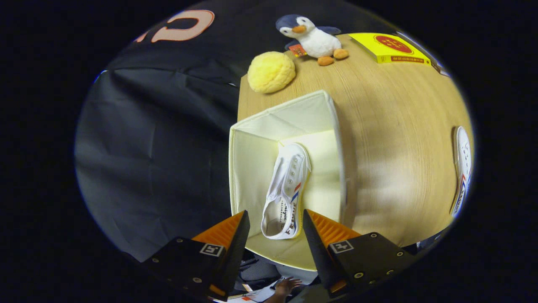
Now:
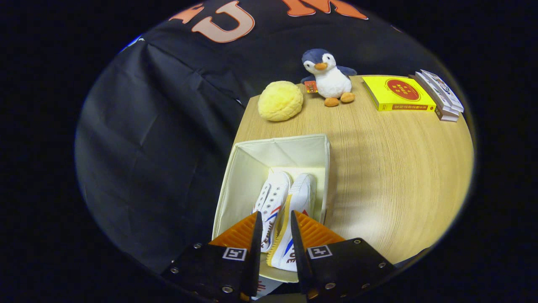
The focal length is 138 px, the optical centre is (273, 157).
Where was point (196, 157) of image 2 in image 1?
[208, 150]
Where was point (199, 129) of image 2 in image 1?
[201, 123]
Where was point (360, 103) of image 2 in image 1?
[357, 58]
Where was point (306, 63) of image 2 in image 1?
[282, 29]
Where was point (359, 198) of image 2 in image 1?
[383, 159]
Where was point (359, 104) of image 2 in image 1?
[356, 58]
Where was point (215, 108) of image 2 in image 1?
[210, 98]
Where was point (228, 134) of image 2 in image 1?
[232, 119]
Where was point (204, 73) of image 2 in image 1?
[186, 70]
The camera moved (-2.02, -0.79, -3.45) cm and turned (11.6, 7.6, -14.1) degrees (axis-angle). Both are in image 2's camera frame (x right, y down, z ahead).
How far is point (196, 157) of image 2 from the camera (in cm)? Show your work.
Match in image 1: (208, 150)
Lens distortion: too large to triangulate
Depth by eye ≈ 77.1 cm
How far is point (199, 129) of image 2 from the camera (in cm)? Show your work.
Match in image 1: (201, 123)
Lens distortion: too large to triangulate
Depth by eye ≈ 79.3 cm
